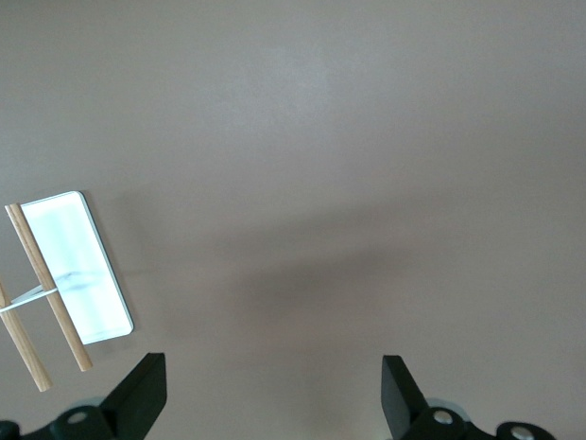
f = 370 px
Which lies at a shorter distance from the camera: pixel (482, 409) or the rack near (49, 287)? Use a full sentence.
Comparing pixel (482, 409) and the rack near (49, 287), the smaller distance from the camera belongs to the rack near (49, 287).

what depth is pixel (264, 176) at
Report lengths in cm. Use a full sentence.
The distance from the camera to pixel (264, 176) is 53.5 centimeters.

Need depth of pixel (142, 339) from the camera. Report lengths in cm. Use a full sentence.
Measured from the camera, pixel (142, 339) is 59.6 centimeters away.

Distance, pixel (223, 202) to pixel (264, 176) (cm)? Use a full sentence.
Pixel (223, 202) and pixel (264, 176) sit about 7.3 centimeters from each other.

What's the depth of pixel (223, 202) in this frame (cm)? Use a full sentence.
In this image, the depth of pixel (223, 202) is roughly 54.5 centimeters.

